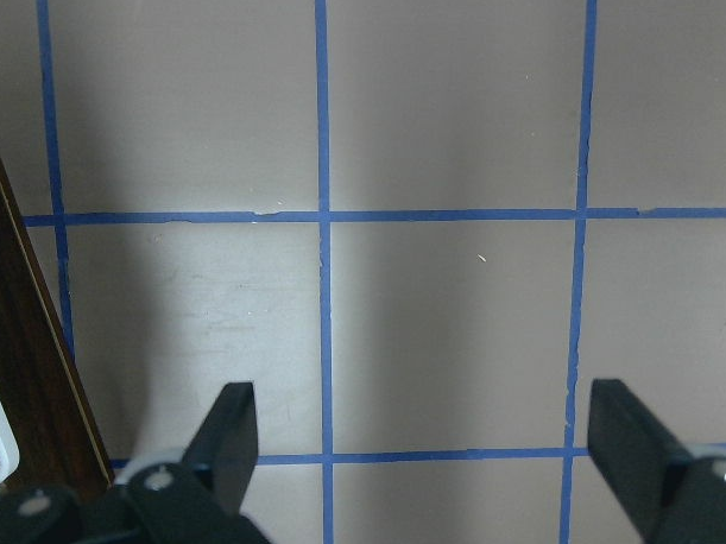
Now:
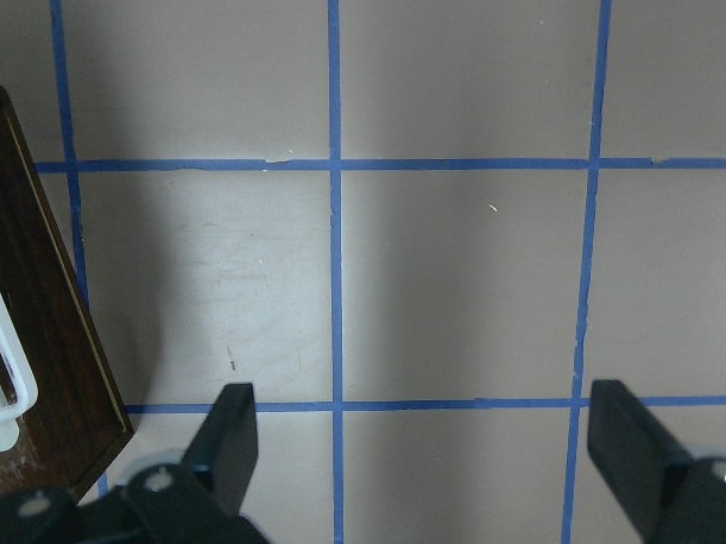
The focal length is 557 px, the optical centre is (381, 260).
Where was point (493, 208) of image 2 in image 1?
[482, 258]
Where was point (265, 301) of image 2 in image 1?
[254, 352]
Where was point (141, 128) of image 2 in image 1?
[131, 182]
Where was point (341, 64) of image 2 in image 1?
[330, 119]
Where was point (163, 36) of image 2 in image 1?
[153, 92]
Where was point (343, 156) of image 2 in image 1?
[333, 208]
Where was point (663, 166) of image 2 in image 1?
[649, 216]
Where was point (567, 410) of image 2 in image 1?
[560, 460]
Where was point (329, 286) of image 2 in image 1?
[319, 337]
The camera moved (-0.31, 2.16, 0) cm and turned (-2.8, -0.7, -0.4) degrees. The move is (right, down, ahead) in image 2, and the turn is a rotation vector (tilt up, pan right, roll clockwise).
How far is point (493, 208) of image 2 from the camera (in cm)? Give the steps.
Match in image 1: (482, 258)
Lens distortion: small
Corrected for the turn = (482, 258) rotated by (2.8, 0.7, 0.4) degrees = (489, 231)
Disparity in y = 231 - 208 = 23 px
Pixels from centre = 231 - 260 = -29 px
Depth = (focal length * move down - pixels from centre * move ahead) / disparity = (557 * 2.16 - (-29) * 0) / 23 = (1203.12 - 0) / 23 = 1203.12 / 23 = 52.3 cm
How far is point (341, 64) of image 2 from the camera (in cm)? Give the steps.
Match in image 1: (330, 119)
Lens distortion: small
Corrected for the turn = (330, 119) rotated by (2.8, 0.7, 0.4) degrees = (337, 89)
Disparity in y = 89 - 64 = 25 px
Pixels from centre = 89 - 260 = -171 px
Depth = (focal length * move down - pixels from centre * move ahead) / disparity = (557 * 2.16 - (-171) * 0) / 25 = (1203.12 - 0) / 25 = 1203.12 / 25 = 48.1 cm
